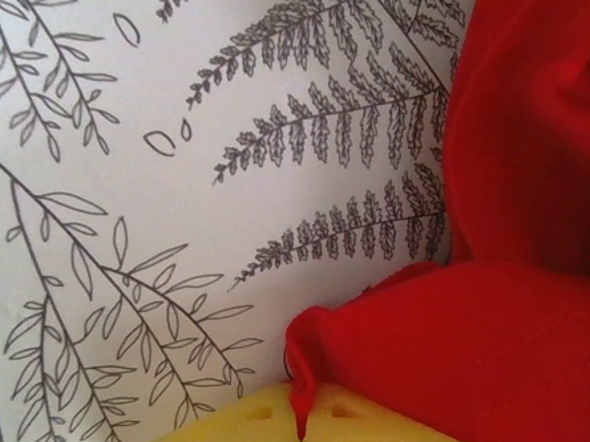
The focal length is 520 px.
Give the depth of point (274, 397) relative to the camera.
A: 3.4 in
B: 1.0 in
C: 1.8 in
A

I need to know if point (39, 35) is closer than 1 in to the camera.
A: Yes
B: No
B

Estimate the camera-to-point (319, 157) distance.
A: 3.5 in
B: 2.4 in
A

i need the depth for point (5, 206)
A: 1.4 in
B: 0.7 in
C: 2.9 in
C

